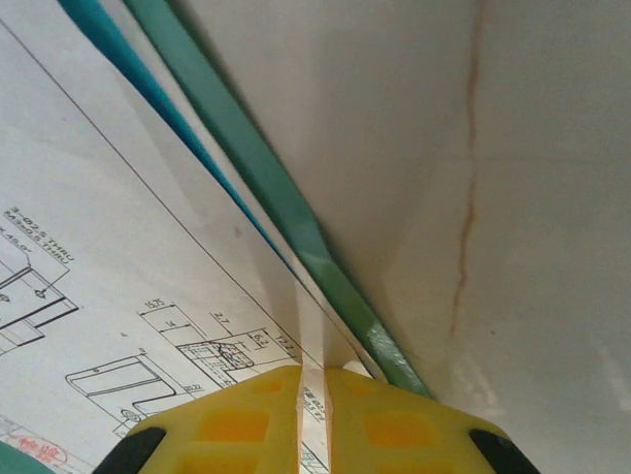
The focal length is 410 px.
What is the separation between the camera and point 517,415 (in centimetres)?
8.4

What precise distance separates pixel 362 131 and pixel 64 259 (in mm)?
72

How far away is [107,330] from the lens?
0.10 m

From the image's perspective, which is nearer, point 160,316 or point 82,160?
point 82,160

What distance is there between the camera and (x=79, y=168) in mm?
70

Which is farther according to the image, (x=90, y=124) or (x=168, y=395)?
(x=168, y=395)

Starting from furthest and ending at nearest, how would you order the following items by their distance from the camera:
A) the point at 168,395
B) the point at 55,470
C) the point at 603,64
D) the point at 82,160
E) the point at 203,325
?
1. the point at 55,470
2. the point at 168,395
3. the point at 203,325
4. the point at 82,160
5. the point at 603,64

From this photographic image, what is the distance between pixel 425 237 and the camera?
0.06 meters

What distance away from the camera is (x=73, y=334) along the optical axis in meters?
0.10

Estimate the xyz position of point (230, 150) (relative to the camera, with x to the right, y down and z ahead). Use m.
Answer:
(-0.013, -0.013, 0.060)

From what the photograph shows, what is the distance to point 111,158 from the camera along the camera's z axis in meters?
0.07

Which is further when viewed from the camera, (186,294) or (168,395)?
(168,395)

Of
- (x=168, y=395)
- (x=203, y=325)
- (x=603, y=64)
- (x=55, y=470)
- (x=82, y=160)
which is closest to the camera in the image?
(x=603, y=64)

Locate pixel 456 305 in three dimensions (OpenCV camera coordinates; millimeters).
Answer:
(22, 11, 64)

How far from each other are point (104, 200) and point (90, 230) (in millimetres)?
10

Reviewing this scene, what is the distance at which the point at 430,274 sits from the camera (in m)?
0.06

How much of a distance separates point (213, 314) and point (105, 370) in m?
0.05

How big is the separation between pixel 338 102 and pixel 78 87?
40 millimetres

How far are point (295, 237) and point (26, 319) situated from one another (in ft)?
0.28

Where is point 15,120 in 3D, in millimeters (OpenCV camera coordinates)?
(-50, -19, 66)

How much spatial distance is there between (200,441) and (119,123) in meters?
0.05

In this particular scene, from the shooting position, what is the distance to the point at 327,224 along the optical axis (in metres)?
0.06

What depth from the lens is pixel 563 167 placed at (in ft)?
0.15
